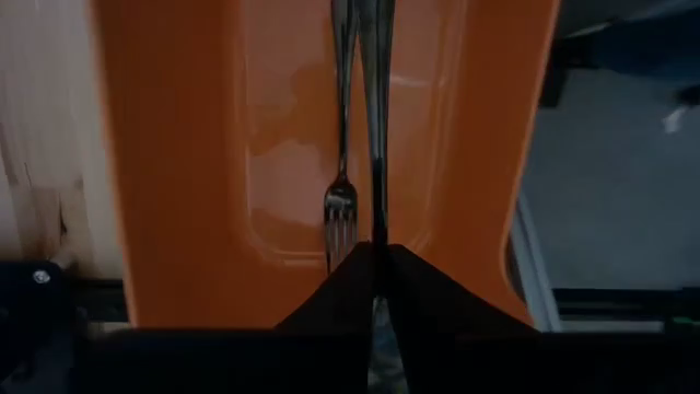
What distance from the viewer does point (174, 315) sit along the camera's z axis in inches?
6.63

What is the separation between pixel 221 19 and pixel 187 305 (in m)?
0.17

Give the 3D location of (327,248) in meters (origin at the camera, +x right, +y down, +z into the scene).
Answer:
(-0.019, 0.037, 0.270)

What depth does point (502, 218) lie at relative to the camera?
0.20 meters

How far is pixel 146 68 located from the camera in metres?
0.14

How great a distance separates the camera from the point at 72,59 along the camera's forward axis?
0.22 meters

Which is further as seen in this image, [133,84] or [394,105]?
[394,105]

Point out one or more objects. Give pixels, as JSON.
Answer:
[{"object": "dark fork", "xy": [378, 120]}]

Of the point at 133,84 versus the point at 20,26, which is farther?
the point at 20,26

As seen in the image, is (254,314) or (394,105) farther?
(394,105)

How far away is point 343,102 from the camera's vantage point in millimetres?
239

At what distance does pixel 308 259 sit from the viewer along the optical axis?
0.27 metres

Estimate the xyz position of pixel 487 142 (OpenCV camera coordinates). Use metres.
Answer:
(0.083, -0.036, 0.218)

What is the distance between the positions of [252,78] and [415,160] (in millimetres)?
126

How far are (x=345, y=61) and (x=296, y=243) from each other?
0.13 m

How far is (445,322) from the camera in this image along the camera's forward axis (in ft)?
0.20

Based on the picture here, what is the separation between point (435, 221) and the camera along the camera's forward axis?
27.3 centimetres

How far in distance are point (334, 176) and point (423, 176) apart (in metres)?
0.07
